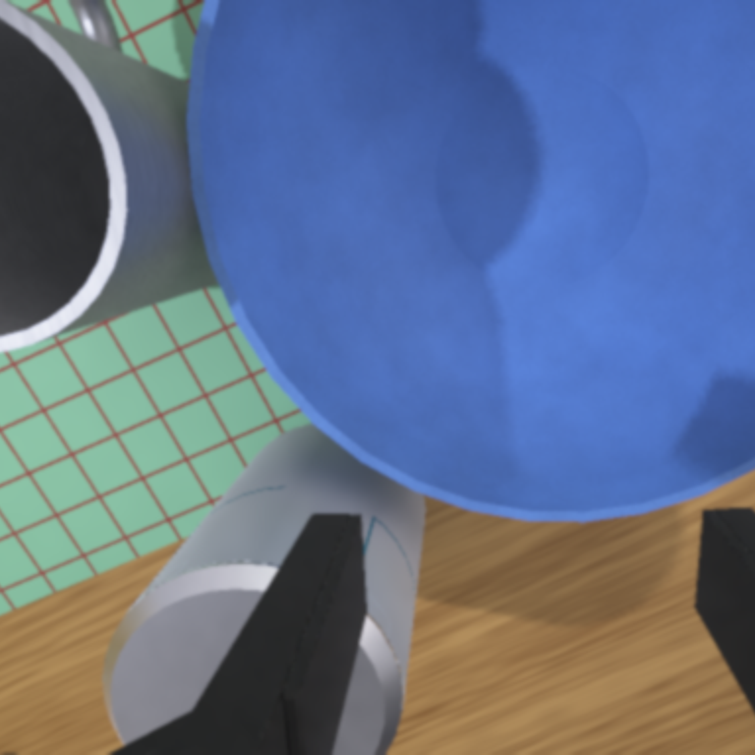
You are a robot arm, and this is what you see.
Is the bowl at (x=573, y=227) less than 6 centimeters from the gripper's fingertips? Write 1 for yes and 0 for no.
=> 0
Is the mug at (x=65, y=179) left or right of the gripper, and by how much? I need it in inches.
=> Left by 5.8 inches.
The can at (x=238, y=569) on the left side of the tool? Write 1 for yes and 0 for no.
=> 1
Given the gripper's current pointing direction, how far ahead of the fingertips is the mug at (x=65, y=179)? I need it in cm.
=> About 13.0 centimeters.
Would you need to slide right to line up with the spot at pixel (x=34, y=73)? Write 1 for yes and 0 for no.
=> 0
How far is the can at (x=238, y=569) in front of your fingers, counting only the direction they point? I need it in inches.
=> About 1.4 inches.
